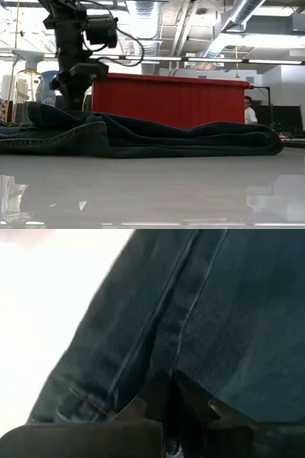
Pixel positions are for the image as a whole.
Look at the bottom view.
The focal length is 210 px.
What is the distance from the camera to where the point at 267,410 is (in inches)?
6.18

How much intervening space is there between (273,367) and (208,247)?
9.9cm

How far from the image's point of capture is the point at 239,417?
0.197 ft

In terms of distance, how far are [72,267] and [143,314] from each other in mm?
79

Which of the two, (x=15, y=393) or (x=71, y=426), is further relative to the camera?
(x=15, y=393)

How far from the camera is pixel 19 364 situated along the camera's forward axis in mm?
181

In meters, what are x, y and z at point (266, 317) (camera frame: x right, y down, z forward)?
(0.082, -0.019, 0.150)

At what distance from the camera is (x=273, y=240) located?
14.1 centimetres

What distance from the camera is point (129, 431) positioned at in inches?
1.36

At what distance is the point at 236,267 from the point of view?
0.469 feet

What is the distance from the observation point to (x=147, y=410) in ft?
0.211

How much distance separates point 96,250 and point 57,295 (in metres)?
0.050

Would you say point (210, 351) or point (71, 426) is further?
point (210, 351)

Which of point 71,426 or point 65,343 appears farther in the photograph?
point 65,343

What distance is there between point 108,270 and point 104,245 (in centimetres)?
2.8

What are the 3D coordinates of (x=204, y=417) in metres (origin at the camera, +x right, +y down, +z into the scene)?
(0.015, 0.022, 0.060)

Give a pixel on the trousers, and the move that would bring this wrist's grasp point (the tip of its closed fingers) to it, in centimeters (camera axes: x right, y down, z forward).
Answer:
(168,347), offset (0.2, -1.8, 3.2)

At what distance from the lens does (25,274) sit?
0.171 meters
